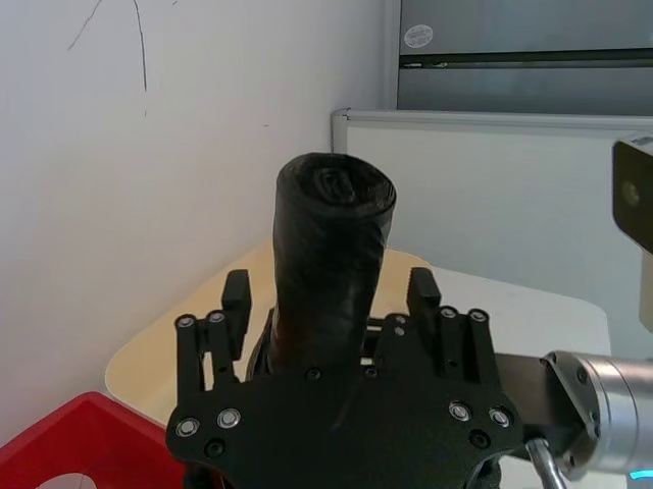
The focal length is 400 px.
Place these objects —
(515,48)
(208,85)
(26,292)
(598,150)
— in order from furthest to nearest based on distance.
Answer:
1. (515,48)
2. (598,150)
3. (208,85)
4. (26,292)

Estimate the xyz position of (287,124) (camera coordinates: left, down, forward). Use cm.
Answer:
(5.8, -18.3, 60.4)

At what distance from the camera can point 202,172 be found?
481 millimetres

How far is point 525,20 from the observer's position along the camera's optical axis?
0.949 metres

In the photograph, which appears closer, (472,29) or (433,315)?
(433,315)

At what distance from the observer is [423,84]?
107.9cm

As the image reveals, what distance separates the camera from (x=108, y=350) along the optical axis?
42.8 centimetres

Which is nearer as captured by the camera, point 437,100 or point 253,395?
point 253,395

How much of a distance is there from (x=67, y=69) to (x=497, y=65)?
0.980 meters

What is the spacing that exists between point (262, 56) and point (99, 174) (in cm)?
27.0

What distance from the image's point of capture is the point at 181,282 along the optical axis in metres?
0.499

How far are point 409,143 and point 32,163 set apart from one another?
0.601 m

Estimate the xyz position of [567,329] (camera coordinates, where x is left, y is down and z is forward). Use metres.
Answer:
(-0.376, 0.130, 0.618)

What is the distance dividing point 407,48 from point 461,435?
114.8 cm

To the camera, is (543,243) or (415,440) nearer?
(415,440)

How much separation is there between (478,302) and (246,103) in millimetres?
489

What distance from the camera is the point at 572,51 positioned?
93.2 cm

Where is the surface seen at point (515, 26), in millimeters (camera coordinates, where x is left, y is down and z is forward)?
(-460, -531, 961)

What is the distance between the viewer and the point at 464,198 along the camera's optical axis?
2.464 feet

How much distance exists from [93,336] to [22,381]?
68 mm

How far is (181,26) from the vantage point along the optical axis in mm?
403

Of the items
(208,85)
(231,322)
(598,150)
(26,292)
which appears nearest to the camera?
(231,322)

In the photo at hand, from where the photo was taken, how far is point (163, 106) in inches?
16.12
